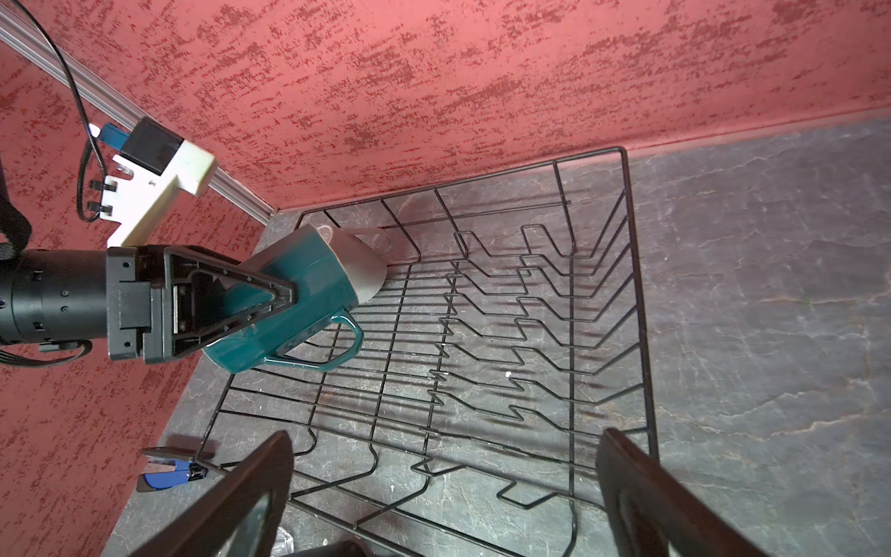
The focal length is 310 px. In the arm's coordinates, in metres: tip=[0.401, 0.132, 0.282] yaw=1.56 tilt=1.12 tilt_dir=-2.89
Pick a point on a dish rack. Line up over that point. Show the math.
Dish rack: at (428, 484)
Going straight down, the gripper lands at: (570, 477)
Offset right in the picture ≈ -0.149 m
Offset up in the picture ≈ -0.003 m
Picture right, in the arm's axes = (cos(yaw), sin(yaw)) = (cos(1.56), sin(1.56)) = (0.011, 1.000)
Picture up, in the arm's axes = (-sin(yaw), cos(yaw)) = (-1.000, 0.011)
Move = offset right × picture right + offset up × picture up = -0.149 × (0.011, 1.000) + (-0.003) × (-1.000, 0.011) = (0.001, -0.149) m
New position = tip + move = (0.401, 0.132) + (0.001, -0.149) = (0.402, -0.017) m
Distance to move = √(0.001² + (-0.149)²) = 0.149 m
Lined up to begin with (within 0.02 m)? 0.149 ≥ 0.02, so no
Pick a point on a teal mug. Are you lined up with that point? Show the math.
Teal mug: at (335, 269)
Going straight down, the gripper lands at: (570, 477)
Offset right in the picture ≈ -0.124 m
Offset up in the picture ≈ 0.135 m
Picture right, in the arm's axes = (cos(yaw), sin(yaw)) = (cos(1.56), sin(1.56)) = (0.011, 1.000)
Picture up, in the arm's axes = (-sin(yaw), cos(yaw)) = (-1.000, 0.011)
Move = offset right × picture right + offset up × picture up = -0.124 × (0.011, 1.000) + 0.135 × (-1.000, 0.011) = (-0.136, -0.123) m
New position = tip + move = (0.401, 0.132) + (-0.136, -0.123) = (0.265, 0.009) m
Distance to move = √((-0.136)² + (-0.123)²) = 0.183 m
Lined up (within 0.02 m)? 0.183 ≥ 0.02, so no
